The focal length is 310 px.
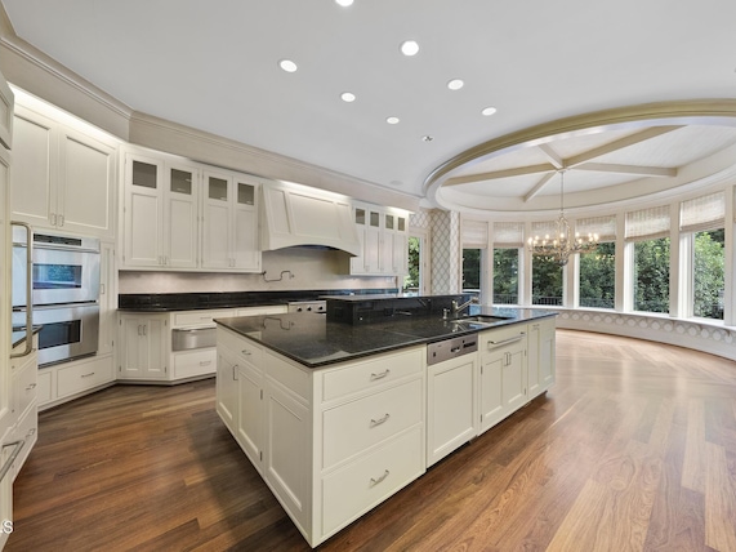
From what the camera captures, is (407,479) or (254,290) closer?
(407,479)

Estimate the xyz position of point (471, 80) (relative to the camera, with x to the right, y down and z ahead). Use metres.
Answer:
(0.90, -1.69, 2.63)

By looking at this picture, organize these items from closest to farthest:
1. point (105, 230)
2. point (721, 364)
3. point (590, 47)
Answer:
point (590, 47) → point (105, 230) → point (721, 364)

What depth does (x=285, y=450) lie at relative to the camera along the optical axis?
153 centimetres

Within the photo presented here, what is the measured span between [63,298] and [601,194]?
28.2ft

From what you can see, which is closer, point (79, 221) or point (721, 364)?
point (79, 221)

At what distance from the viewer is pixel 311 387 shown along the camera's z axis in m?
1.32

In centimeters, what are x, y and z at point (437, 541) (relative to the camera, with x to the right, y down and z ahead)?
(33, 122, 141)

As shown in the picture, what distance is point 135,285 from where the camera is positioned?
3.69 meters

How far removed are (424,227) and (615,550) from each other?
20.5 ft

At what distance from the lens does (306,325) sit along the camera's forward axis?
227cm

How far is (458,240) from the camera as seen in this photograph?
7186 mm

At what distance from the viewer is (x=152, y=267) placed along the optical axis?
356 cm

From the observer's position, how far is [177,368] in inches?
135

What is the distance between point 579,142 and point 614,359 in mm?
3177

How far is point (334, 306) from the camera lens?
252cm

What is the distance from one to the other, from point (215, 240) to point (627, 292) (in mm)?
7586

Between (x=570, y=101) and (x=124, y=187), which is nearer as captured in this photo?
(x=570, y=101)

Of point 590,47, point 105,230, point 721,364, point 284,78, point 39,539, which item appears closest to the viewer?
point 39,539

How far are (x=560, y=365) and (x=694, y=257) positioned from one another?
3.50 m

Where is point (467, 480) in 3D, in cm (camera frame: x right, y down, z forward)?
(60, 123, 183)

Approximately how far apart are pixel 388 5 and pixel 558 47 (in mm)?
1290

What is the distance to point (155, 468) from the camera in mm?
1991
